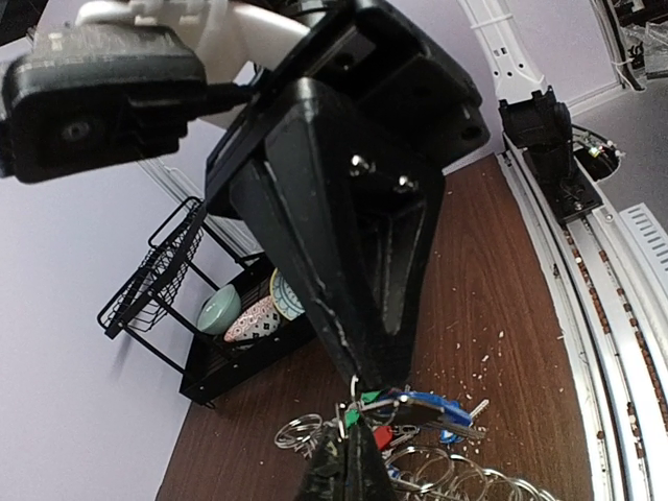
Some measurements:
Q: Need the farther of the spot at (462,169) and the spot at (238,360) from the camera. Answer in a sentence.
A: As for the spot at (462,169) and the spot at (238,360), the farther away is the spot at (462,169).
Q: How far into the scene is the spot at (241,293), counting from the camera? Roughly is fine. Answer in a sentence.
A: The spot at (241,293) lies at roughly 32 inches from the camera.
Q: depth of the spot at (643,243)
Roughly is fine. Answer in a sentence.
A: The estimated depth of the spot at (643,243) from the camera is 12 inches.
